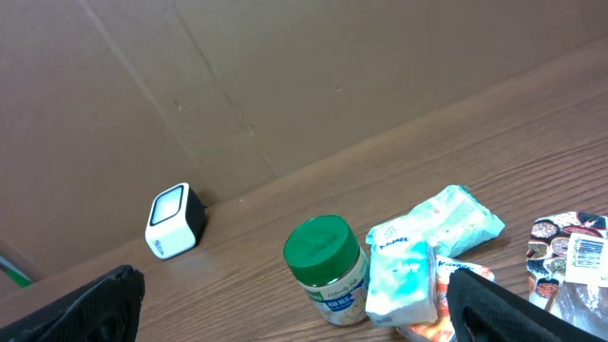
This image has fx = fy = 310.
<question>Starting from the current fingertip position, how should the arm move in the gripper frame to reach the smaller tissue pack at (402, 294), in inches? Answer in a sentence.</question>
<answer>For the tool tip to get to the smaller tissue pack at (402, 294), move it 3.0 in to the right, 4.3 in down and 3.9 in forward.</answer>
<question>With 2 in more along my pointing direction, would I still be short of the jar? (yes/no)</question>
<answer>yes</answer>
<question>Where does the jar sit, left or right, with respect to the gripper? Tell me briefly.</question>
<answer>Measured against the claw, the jar lies right.</answer>
